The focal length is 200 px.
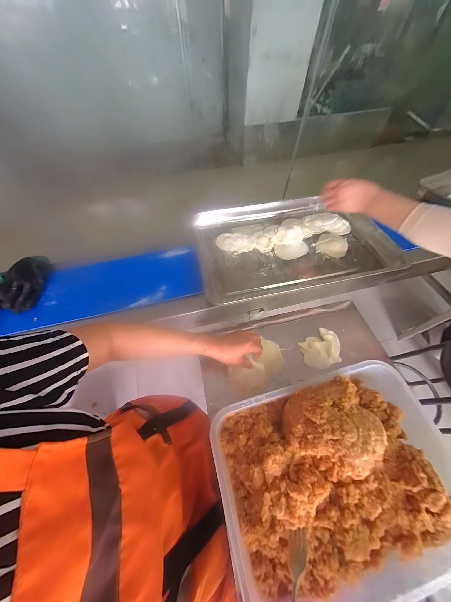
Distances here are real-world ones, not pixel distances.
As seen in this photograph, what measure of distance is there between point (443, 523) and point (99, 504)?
1.529ft

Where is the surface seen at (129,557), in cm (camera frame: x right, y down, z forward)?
(-10.0, 26.3, 20.3)

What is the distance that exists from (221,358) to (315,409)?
0.610ft

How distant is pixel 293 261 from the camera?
2.009 feet

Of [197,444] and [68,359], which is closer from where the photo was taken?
[68,359]

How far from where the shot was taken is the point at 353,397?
33.2cm

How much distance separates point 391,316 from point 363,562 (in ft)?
4.70

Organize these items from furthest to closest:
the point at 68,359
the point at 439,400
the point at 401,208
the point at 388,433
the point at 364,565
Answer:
1. the point at 439,400
2. the point at 401,208
3. the point at 388,433
4. the point at 364,565
5. the point at 68,359

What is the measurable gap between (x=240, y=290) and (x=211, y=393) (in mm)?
277

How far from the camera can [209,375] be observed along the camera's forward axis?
0.53 meters

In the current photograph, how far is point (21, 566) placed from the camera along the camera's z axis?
0.451 ft

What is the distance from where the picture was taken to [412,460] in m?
0.33

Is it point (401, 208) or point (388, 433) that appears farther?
point (401, 208)

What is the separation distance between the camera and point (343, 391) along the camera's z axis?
0.34 meters

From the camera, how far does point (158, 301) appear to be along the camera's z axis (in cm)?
55.4

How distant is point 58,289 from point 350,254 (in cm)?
89.0

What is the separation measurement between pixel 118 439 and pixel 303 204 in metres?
0.83

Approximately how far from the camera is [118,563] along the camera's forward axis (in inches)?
7.65

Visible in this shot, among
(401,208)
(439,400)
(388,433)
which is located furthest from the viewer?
(439,400)

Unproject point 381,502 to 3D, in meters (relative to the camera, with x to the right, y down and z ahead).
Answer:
(0.247, 0.317, 0.314)

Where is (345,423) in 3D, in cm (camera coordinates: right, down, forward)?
(17.5, 17.8, 28.9)

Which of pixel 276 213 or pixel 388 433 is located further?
pixel 276 213

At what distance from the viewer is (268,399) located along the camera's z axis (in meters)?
0.36
